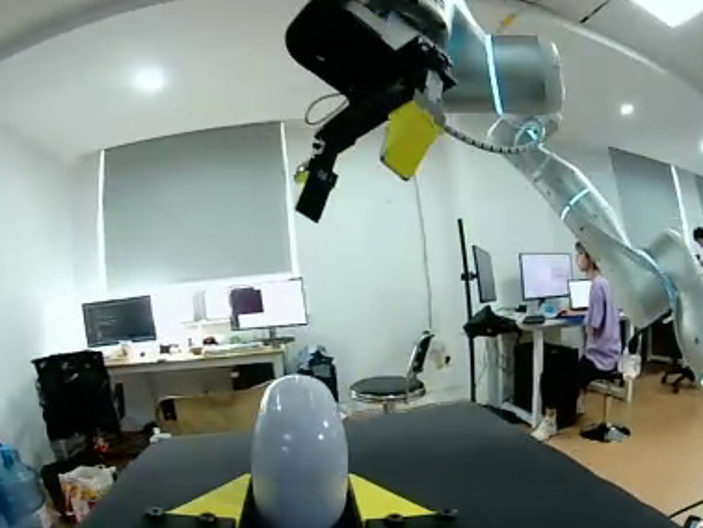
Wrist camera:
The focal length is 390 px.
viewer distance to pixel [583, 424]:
213 cm
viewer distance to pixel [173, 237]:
277 cm
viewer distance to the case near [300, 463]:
8 cm
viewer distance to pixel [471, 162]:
315 cm
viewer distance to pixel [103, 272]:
265 cm
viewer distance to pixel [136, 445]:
196 cm
